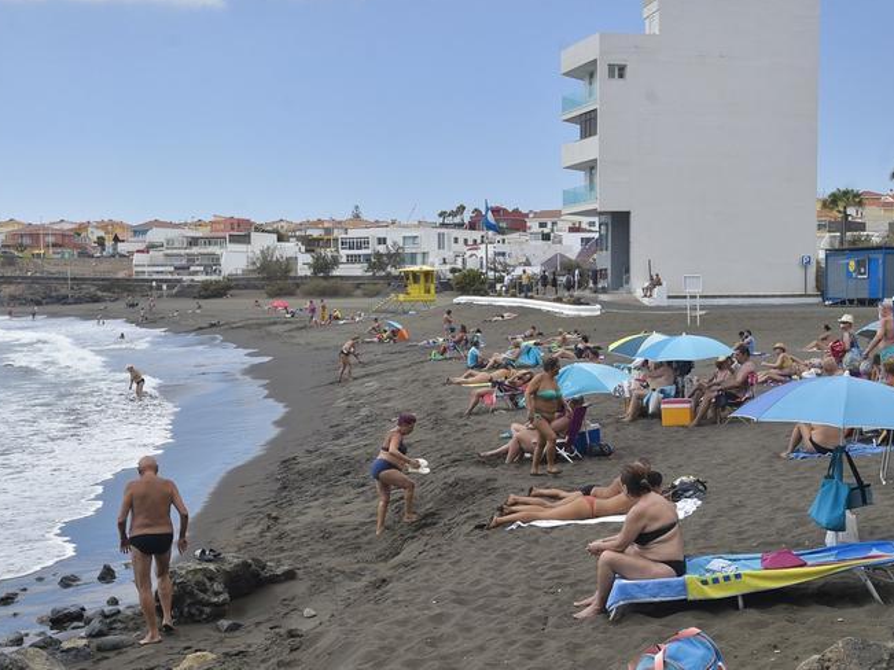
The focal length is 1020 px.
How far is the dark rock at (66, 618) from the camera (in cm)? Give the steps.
Endpoints: (46, 621), (85, 613)
Real size ≈ 35.3 cm
Size in the image = √((85 - 46)² + (621 - 613)²) = 40 px
Distance = focal length · real size / size in the image = 1020 · 35.3 / 40 = 900.1 cm
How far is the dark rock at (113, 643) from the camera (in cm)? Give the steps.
Endpoints: (92, 646), (134, 640)
Real size ≈ 33.5 cm
Size in the image = √((134 - 92)² + (646 - 640)²) = 42 px
Distance = focal length · real size / size in the image = 1020 · 33.5 / 42 = 813.6 cm
